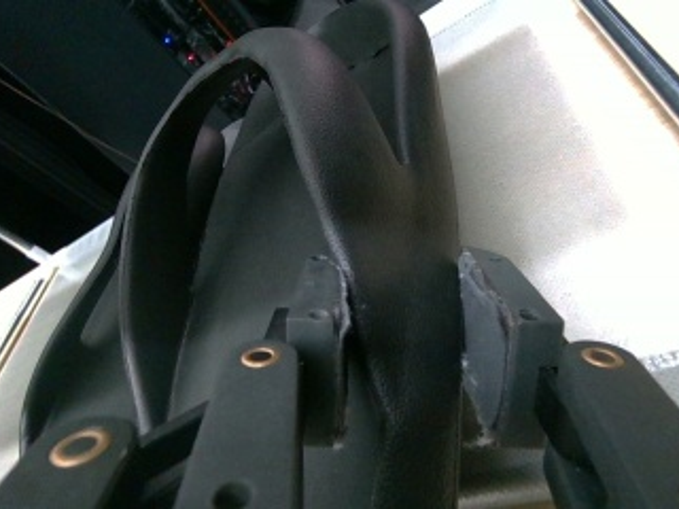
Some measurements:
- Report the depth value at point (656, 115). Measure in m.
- 0.150 m
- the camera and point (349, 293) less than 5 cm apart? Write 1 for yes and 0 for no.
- 0
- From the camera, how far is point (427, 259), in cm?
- 9.5 cm
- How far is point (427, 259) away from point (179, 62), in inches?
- 71.0 in
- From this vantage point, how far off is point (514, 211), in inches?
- 6.3 in
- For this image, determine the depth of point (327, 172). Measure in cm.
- 9.2 cm
